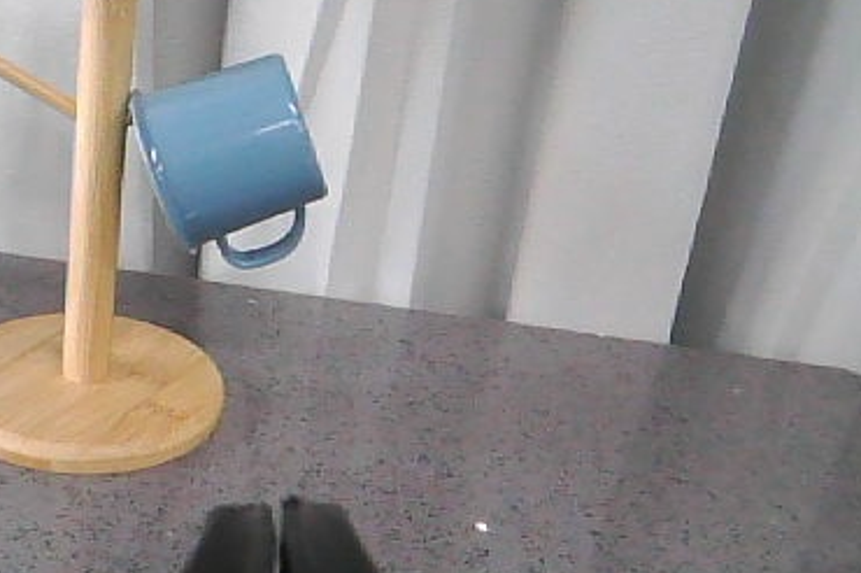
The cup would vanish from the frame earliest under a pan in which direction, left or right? right
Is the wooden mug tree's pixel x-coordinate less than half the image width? yes
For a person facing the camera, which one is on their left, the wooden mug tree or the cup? the cup
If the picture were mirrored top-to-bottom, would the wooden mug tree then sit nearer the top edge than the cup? yes
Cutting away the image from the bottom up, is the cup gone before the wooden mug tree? no
